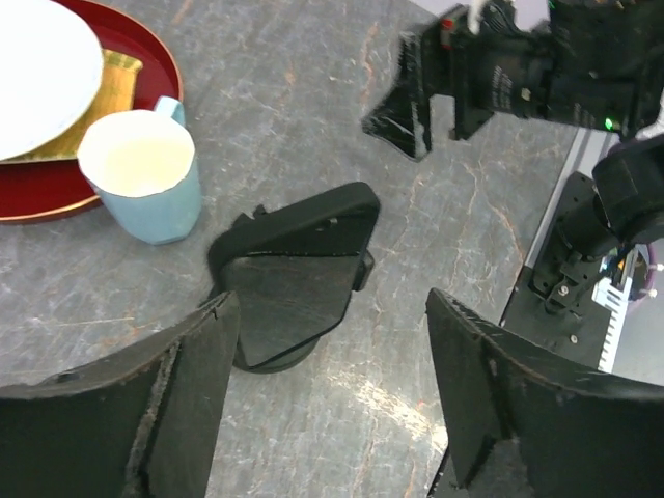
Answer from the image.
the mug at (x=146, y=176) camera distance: 12.0 inches
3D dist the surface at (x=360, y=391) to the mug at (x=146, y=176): 10.2 inches
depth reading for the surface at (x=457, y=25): 10.7 inches
